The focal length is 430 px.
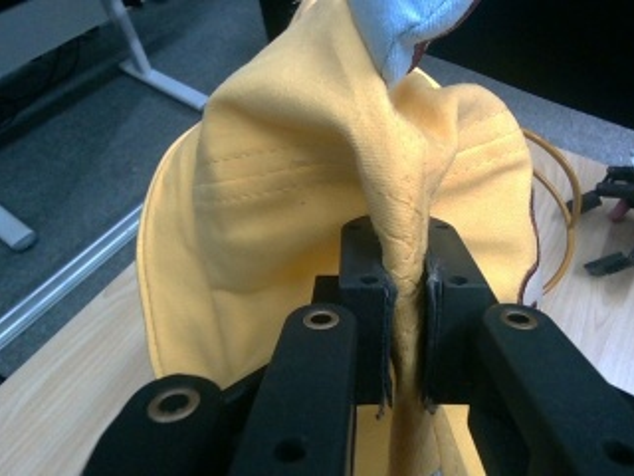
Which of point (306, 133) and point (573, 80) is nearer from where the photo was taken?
point (306, 133)

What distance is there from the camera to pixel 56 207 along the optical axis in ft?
4.706

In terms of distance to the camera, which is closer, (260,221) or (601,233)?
(260,221)

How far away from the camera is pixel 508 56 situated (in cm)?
133.1

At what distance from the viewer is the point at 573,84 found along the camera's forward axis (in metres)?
1.261

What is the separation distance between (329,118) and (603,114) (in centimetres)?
152.1

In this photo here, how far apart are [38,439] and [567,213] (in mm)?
595

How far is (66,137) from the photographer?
1636 millimetres

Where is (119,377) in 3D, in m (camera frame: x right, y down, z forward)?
(-0.191, 0.136, 0.436)

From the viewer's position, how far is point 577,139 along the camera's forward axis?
1388 millimetres

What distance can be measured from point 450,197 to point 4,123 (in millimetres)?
2014

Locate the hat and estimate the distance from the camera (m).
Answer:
[331,179], 0.120 m

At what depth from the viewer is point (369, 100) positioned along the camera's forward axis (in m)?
0.089

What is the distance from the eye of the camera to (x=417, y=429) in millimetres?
85

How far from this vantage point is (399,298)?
0.281ft

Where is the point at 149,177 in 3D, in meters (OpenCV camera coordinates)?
(-0.551, -0.201, 1.478)

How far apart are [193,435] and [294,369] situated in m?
0.015

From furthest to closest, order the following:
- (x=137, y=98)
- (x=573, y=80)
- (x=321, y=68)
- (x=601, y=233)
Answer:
(x=137, y=98) → (x=573, y=80) → (x=601, y=233) → (x=321, y=68)
